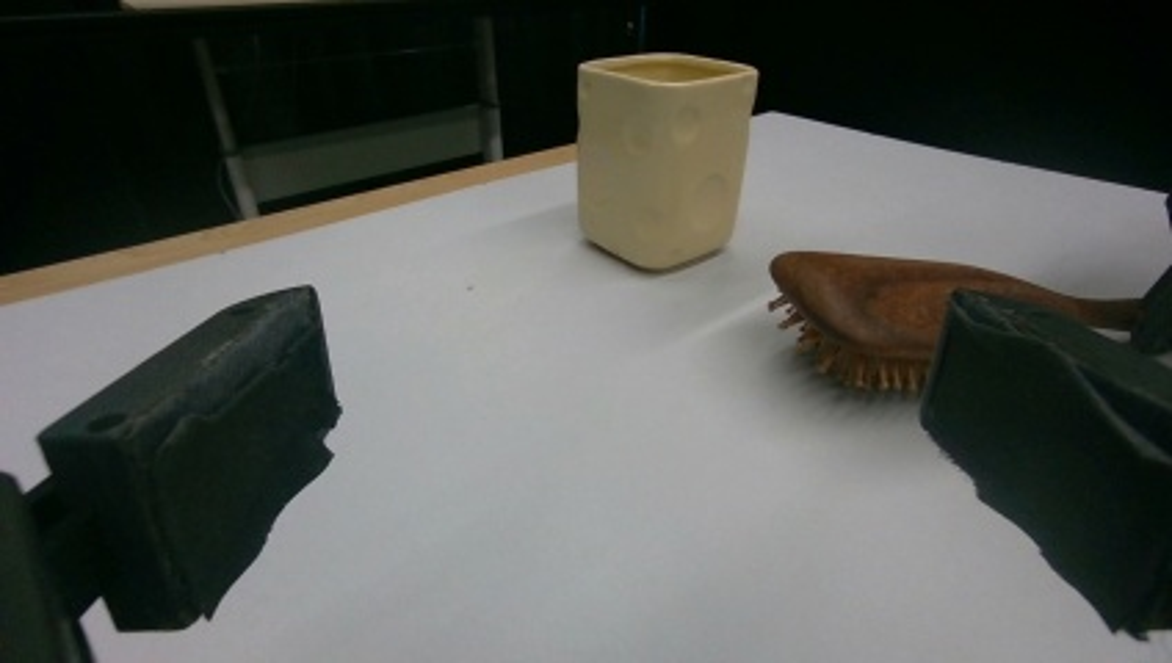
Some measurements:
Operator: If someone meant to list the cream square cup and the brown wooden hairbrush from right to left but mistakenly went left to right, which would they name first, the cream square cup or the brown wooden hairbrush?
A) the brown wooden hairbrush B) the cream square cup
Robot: B) the cream square cup
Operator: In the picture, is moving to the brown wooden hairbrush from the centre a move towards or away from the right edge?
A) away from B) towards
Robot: B) towards
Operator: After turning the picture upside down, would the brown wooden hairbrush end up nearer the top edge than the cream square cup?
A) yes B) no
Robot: A) yes
